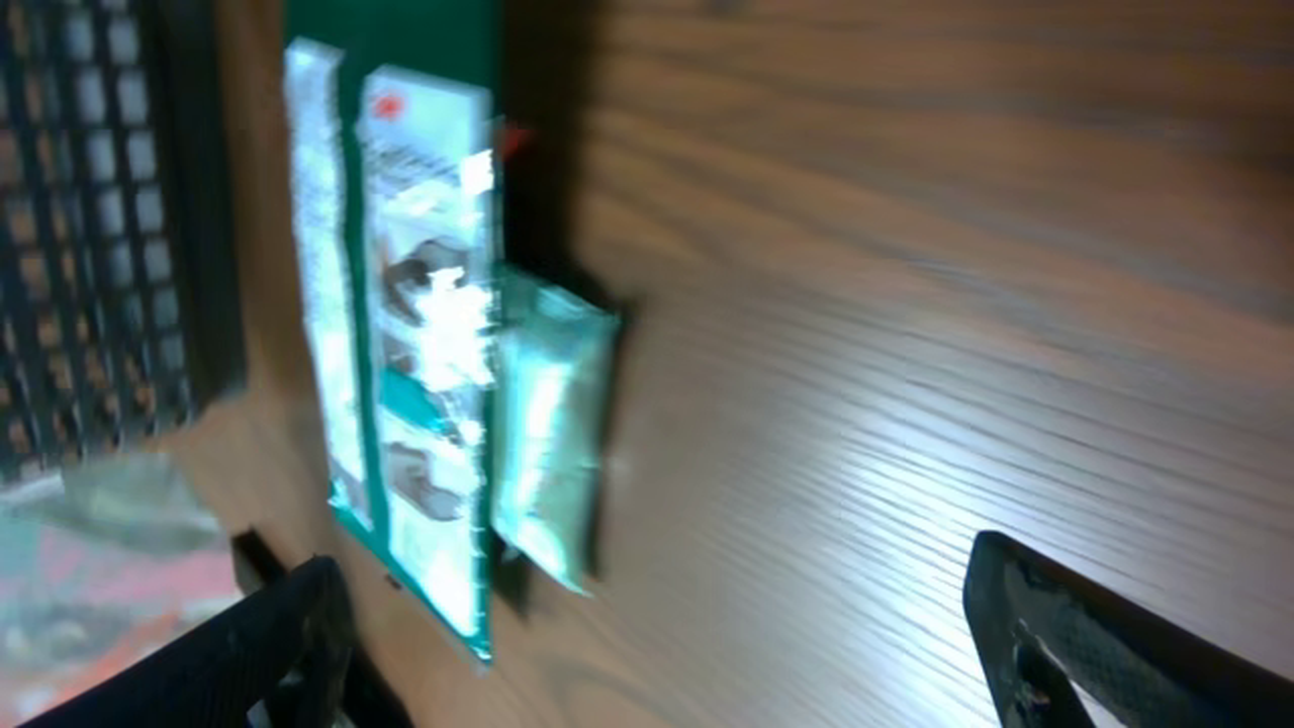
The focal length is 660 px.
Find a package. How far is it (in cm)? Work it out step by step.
Location: (559, 334)
Edges: (496, 427), (598, 434)
Size in the image = √((598 - 496)² + (434 - 427)²) = 102 px
Physical size ≈ 3.9 cm
Distance = focal length × physical size / size in the image = 660 × 3.9 / 102 = 25.2 cm
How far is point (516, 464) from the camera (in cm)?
25.1
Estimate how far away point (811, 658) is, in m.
0.210
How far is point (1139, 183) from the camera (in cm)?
12.9
